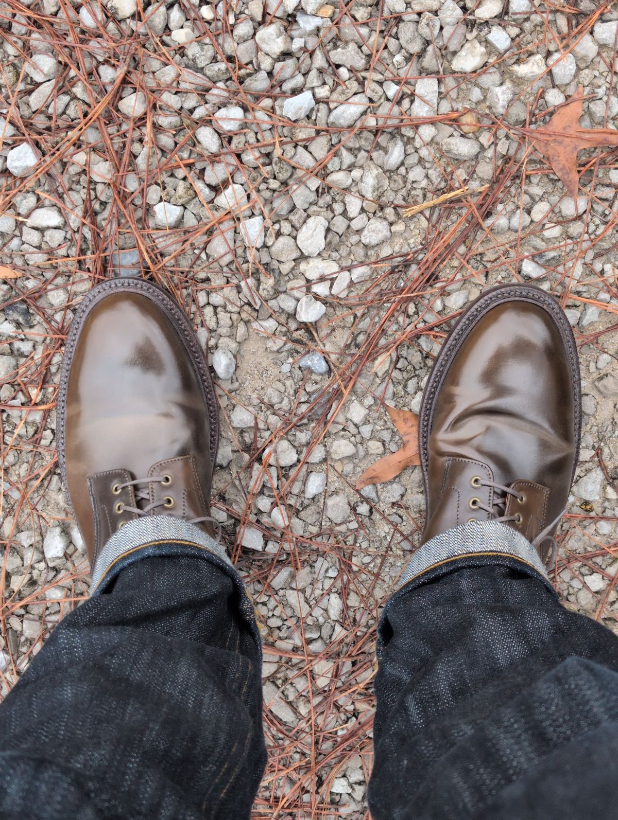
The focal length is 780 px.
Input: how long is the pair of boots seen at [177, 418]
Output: 14.6 in
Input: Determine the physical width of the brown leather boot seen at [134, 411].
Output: 4.4 in
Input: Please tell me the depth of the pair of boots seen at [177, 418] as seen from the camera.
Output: 21.8 in
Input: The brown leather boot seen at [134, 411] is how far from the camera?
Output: 21.9 in
